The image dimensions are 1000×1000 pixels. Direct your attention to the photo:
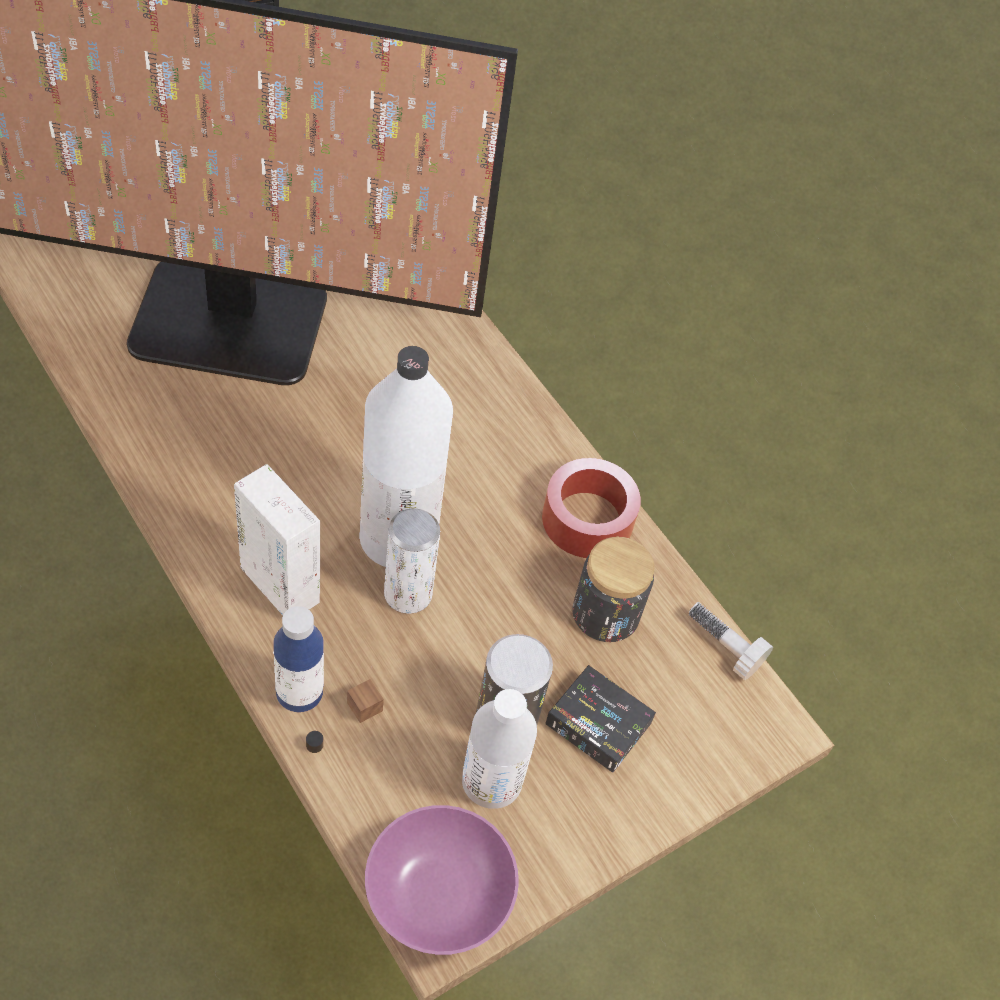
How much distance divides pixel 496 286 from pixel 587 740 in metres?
1.59

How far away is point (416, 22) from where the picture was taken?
3.37 meters

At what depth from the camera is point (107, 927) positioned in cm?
210.9

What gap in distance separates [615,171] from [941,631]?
4.065ft

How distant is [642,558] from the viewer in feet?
5.00

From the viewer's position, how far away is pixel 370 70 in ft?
4.74

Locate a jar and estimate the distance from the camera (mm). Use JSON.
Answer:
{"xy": [613, 589], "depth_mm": 1499}

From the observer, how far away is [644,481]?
2675 millimetres

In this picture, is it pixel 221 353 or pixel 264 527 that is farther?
pixel 221 353

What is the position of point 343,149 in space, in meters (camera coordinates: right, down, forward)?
(-0.166, -0.372, 1.532)

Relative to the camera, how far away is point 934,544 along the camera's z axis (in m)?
2.66

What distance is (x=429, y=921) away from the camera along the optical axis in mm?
1384

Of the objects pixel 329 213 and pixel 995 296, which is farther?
pixel 995 296

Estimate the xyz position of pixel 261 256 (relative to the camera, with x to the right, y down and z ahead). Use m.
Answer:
(-0.278, -0.283, 1.681)

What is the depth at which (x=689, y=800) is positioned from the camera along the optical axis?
148.8 centimetres

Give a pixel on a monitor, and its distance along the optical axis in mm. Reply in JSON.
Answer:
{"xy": [252, 165], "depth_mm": 1568}

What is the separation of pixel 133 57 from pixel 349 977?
4.325 feet

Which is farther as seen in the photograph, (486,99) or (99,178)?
(99,178)

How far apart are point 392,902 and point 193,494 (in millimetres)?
528
